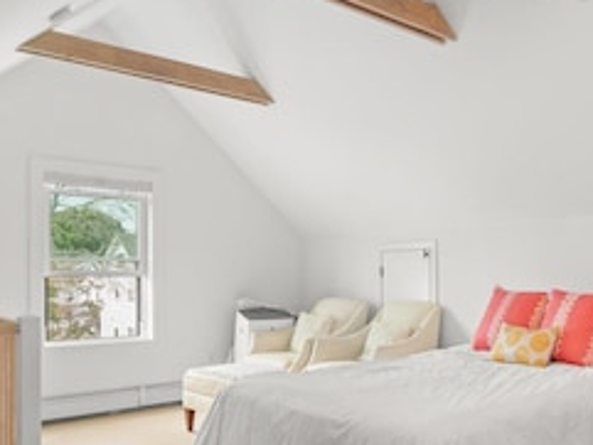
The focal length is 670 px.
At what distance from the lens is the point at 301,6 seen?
13.4 ft

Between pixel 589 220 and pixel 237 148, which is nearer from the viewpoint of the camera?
pixel 589 220

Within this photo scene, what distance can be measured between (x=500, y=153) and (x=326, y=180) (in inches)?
72.8

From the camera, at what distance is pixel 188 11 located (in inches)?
194

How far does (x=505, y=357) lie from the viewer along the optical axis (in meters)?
3.42

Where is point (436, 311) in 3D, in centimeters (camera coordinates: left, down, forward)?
(-106, 66, 487)

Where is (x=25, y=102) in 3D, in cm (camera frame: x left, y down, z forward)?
(182, -80, 547)

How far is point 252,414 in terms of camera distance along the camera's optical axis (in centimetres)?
291

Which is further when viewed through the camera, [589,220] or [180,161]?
[180,161]

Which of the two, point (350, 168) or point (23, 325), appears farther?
point (350, 168)

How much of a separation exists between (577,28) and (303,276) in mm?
4127

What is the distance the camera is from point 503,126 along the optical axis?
3.82m

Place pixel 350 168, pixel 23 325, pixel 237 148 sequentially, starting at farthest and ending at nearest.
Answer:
pixel 237 148 → pixel 350 168 → pixel 23 325

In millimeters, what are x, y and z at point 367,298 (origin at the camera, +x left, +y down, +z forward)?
(-648, 675, 5811)

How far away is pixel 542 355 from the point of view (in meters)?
3.26

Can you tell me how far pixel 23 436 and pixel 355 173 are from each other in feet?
9.36

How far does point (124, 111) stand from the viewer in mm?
5840

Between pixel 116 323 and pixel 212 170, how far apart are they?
152cm

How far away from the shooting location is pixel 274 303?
21.3 ft

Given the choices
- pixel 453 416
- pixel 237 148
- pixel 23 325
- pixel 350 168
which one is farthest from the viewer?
pixel 237 148

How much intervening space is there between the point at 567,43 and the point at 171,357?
415 cm

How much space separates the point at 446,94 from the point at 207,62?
204 centimetres

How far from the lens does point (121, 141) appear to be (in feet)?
19.1
